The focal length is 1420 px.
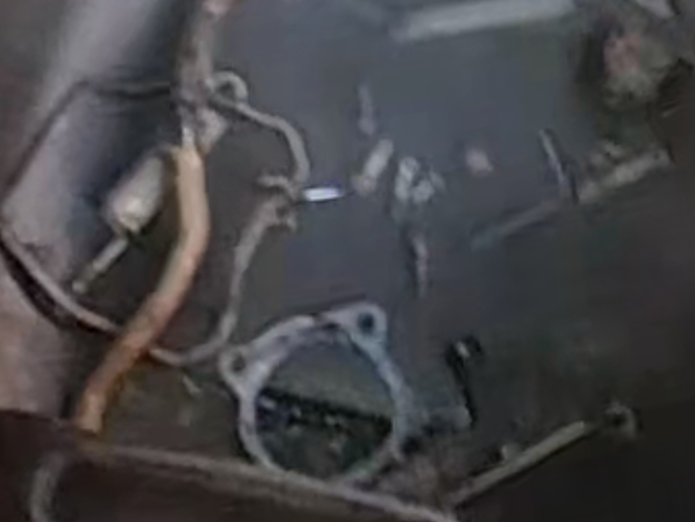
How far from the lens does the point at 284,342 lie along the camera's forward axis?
683 mm

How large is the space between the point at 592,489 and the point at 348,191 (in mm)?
180

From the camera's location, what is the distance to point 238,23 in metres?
0.713

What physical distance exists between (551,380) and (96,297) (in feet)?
0.709

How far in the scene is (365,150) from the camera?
0.699 metres

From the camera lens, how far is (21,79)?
0.654 meters

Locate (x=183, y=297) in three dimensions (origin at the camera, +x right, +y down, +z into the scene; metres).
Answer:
(-0.078, 0.017, 0.682)

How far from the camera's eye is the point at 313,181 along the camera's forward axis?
69.5cm

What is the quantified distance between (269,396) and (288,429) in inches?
0.71

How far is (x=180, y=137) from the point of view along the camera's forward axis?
69.4 cm

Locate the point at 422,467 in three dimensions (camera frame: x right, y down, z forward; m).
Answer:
(0.035, 0.094, 0.665)

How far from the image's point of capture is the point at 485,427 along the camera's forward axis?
666 mm

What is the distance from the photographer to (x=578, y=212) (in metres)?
0.677

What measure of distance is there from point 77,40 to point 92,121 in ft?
0.129

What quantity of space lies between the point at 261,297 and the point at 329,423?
0.068 metres

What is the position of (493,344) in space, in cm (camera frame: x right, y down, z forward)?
(6.9, 3.9, 67.3)

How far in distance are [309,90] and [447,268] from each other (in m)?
0.114

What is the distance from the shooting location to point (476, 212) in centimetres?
68.8
